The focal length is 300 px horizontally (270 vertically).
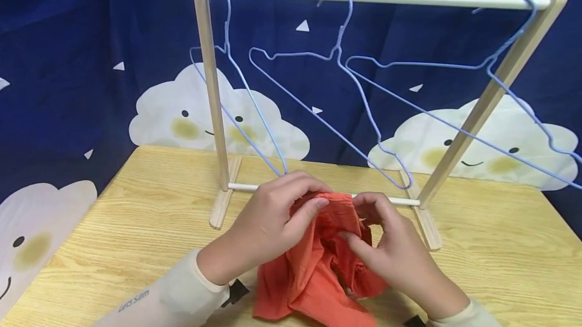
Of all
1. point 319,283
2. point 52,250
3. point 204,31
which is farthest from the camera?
point 52,250

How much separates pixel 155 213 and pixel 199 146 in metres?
0.23

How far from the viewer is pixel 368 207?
438 mm

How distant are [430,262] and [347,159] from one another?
1.205 feet

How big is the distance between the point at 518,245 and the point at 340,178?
358mm

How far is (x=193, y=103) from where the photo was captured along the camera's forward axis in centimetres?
67.2

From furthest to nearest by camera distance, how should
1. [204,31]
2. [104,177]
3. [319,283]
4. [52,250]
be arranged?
1. [104,177]
2. [52,250]
3. [319,283]
4. [204,31]

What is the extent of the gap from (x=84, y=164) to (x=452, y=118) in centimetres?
73.5

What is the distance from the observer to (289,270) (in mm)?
496

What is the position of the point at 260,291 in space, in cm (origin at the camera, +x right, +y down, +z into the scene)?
(-5.1, 22.8, 49.9)

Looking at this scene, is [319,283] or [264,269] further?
[264,269]

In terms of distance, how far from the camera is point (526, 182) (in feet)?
2.52

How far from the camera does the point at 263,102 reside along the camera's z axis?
0.65 meters

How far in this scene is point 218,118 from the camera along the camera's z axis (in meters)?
0.51

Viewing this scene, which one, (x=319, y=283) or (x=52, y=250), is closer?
(x=319, y=283)

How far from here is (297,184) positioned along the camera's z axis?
0.35 metres

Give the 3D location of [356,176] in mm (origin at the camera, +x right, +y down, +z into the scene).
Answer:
(156, 33, 745)

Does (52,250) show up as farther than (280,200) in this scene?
Yes

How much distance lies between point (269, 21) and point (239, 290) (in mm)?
484

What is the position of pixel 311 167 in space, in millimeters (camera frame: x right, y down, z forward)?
(49, 11, 758)

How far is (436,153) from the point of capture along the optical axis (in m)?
0.71

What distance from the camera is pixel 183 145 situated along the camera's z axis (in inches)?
29.50

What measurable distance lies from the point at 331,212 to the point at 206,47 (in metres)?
0.31
